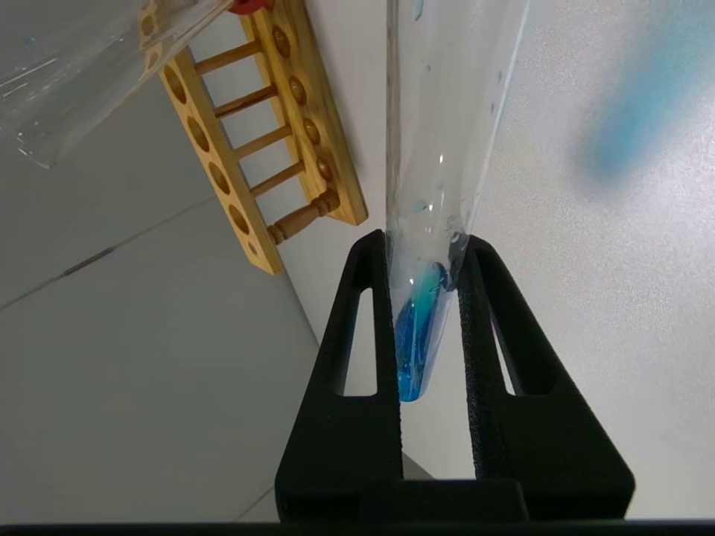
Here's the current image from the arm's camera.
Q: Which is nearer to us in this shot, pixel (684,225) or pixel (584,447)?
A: pixel (584,447)
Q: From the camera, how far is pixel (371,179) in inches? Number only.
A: 13.3
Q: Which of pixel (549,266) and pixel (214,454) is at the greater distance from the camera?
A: pixel (214,454)
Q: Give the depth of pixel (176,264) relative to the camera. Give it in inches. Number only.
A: 21.1
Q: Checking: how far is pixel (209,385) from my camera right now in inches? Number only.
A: 23.6
